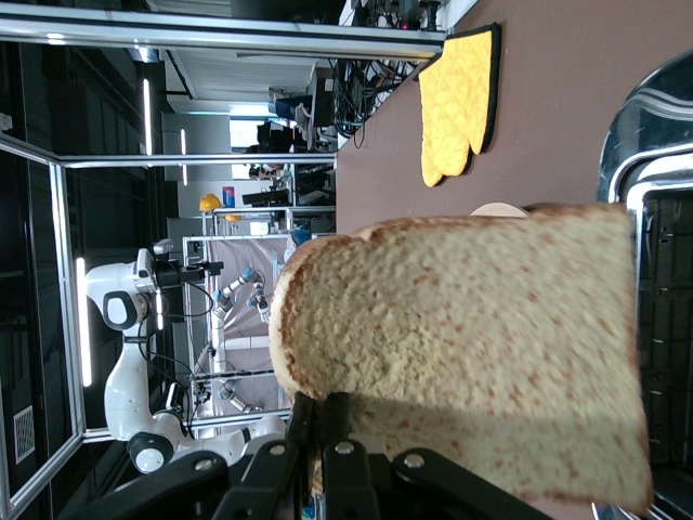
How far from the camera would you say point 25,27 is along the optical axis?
59.2cm

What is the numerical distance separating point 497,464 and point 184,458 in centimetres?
11.8

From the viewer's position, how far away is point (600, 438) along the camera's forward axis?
6.33 inches

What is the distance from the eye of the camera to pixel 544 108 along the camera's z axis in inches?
19.99

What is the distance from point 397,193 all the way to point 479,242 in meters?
0.92

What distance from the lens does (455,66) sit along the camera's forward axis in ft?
2.25

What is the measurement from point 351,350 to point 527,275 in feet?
0.24

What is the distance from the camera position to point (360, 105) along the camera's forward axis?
1320 mm

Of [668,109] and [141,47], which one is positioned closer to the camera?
[668,109]

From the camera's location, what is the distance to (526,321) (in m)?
0.16

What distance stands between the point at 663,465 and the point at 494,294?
0.13 meters

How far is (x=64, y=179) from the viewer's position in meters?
1.54

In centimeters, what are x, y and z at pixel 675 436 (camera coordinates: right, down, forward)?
(15.5, 8.3, 19.8)

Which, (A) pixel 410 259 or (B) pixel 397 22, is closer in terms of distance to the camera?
(A) pixel 410 259

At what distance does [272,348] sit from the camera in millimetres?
162

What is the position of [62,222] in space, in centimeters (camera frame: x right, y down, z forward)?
(-106.0, -14.5, 153.4)

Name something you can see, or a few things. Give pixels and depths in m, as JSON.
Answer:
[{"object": "slice", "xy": [466, 347], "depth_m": 0.162}]

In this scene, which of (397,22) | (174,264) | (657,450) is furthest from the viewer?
(174,264)
